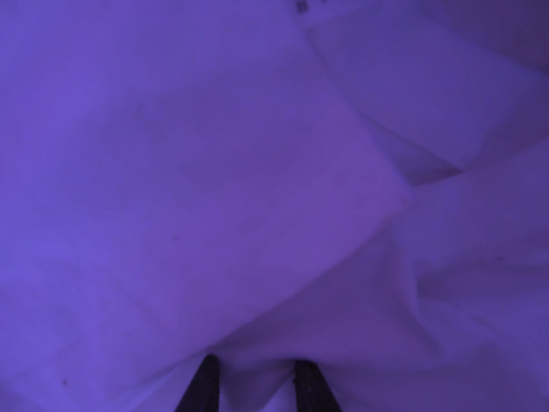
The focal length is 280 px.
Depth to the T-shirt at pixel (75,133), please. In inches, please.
Roughly 3.0 inches.

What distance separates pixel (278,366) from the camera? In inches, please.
Roughly 3.9 inches.

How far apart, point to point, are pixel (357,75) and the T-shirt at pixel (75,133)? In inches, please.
Roughly 3.3 inches.

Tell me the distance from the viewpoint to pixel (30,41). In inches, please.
Roughly 2.9 inches.

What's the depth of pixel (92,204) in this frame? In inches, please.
Roughly 3.2 inches.

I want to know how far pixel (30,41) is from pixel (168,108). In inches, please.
Roughly 1.6 inches.

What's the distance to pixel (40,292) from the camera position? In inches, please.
Roughly 3.3 inches.

